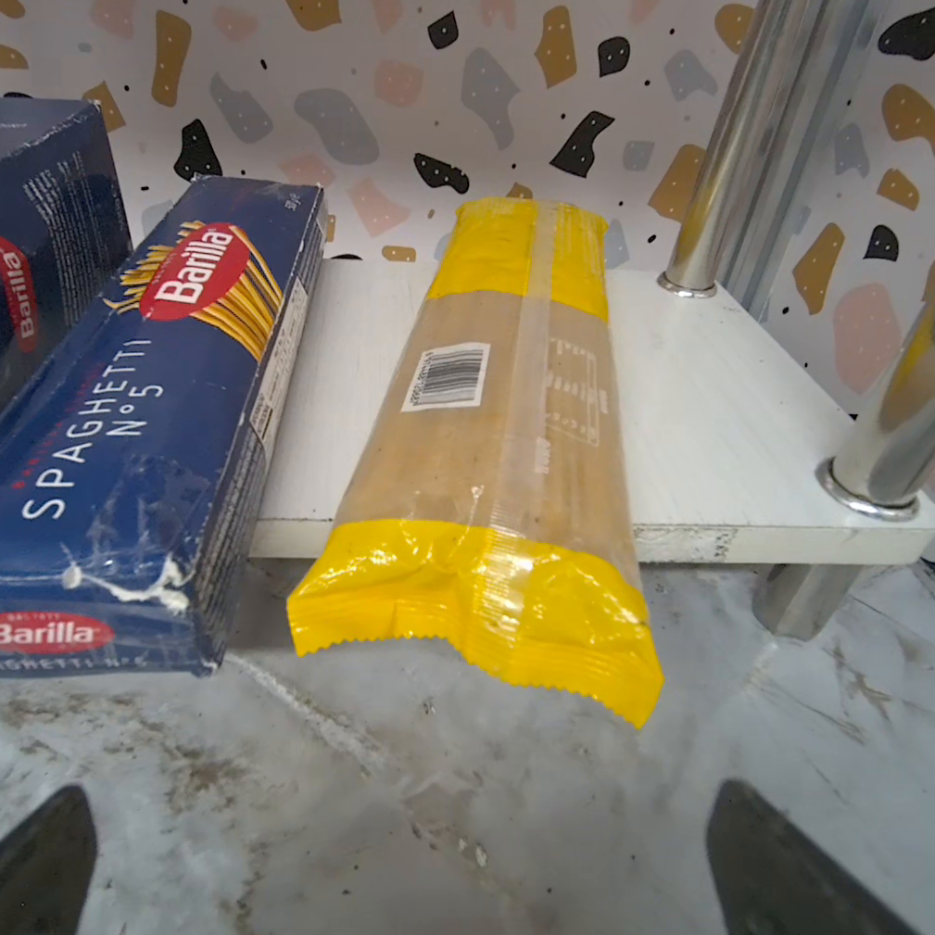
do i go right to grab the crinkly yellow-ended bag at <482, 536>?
yes
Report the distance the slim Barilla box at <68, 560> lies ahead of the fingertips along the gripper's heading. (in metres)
about 0.042 metres
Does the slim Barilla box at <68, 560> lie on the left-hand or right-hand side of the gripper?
left
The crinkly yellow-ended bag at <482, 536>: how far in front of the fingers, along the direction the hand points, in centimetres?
about 6.6 centimetres
